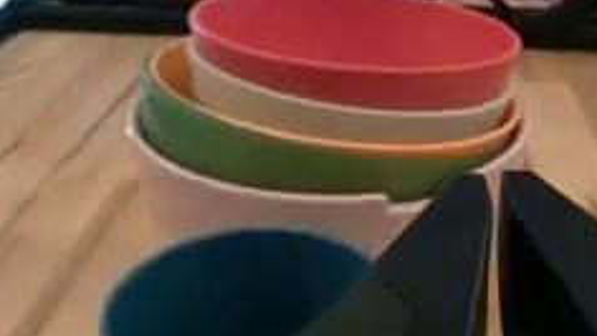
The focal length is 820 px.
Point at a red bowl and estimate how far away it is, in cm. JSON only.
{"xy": [355, 46], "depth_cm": 42.7}
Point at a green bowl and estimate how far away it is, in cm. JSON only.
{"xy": [246, 155], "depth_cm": 30.4}
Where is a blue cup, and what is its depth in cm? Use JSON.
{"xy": [218, 299], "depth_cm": 25.2}
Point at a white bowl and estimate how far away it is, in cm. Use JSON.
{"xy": [254, 104], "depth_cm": 31.0}
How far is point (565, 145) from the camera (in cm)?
57.3
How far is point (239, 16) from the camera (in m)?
0.40
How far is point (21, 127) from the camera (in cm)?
56.1
